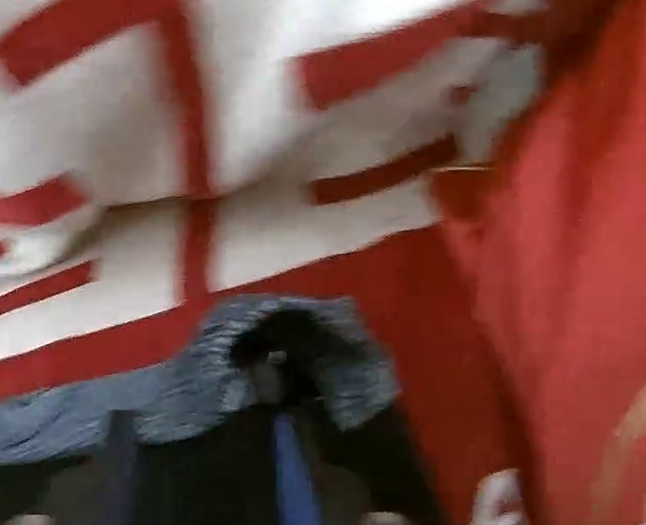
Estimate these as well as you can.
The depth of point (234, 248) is 24.9 cm.
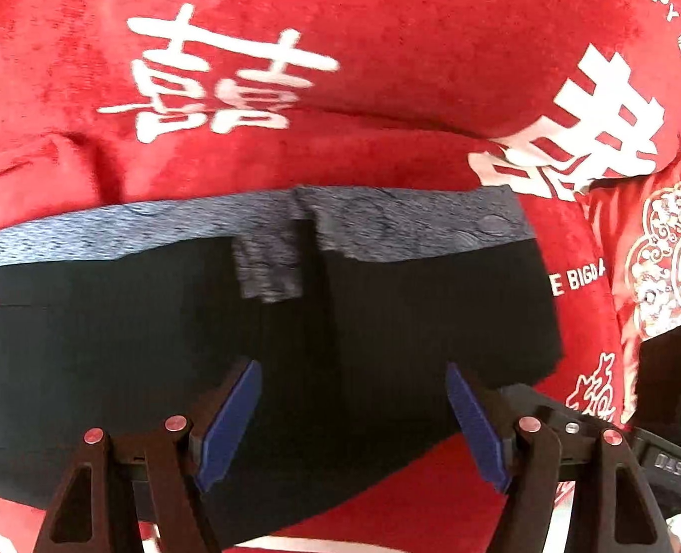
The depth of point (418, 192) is 22.4 cm.
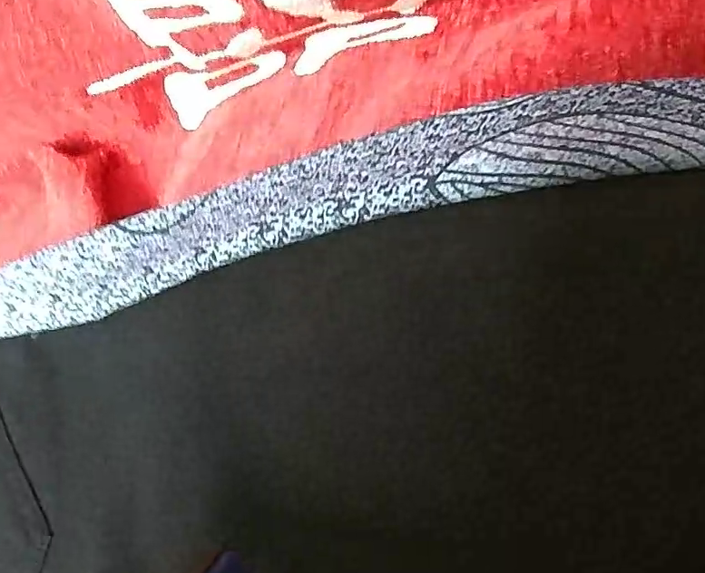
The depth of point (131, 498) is 15.1 cm.
